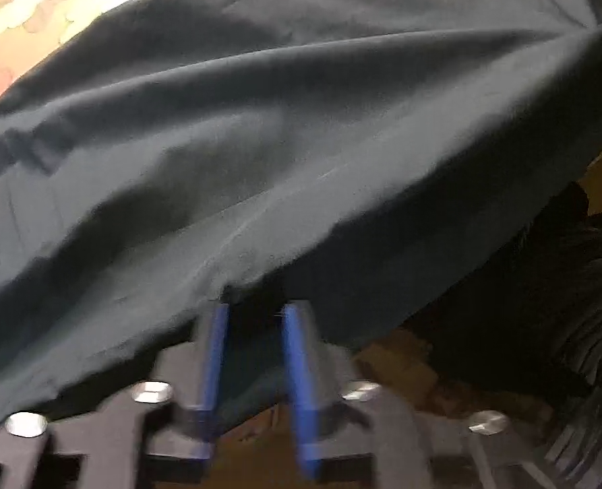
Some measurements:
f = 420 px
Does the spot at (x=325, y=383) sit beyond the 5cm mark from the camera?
yes

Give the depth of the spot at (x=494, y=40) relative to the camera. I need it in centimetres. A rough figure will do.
17cm

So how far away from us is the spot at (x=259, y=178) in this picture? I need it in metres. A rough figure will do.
0.17m

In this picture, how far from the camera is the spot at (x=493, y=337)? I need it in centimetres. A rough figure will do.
39cm

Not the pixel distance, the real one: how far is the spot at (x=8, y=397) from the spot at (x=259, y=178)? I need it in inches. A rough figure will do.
5in

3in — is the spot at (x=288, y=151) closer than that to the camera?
no

